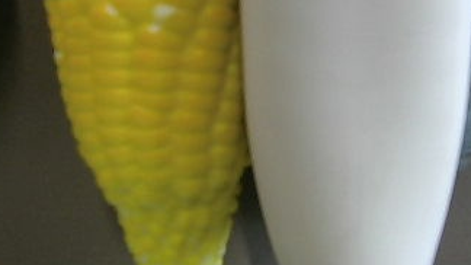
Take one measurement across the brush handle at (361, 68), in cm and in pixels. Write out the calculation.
Real span ≈ 3.4 cm
Endpoints: (244, 68), (468, 68)
Span in the image = 468 - 244 = 224 px
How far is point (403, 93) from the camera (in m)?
0.095
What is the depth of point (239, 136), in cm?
11.8
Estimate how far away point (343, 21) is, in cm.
9.3
